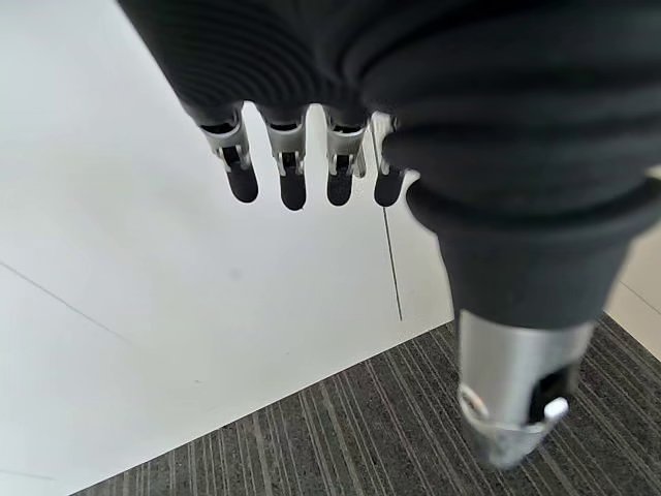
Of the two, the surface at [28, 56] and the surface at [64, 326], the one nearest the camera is the surface at [28, 56].
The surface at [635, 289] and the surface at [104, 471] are 109.2 centimetres apart.
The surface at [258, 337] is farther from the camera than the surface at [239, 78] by 45.4 centimetres.
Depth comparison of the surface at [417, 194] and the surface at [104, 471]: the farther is the surface at [104, 471].
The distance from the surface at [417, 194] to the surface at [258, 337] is 50.7 centimetres.
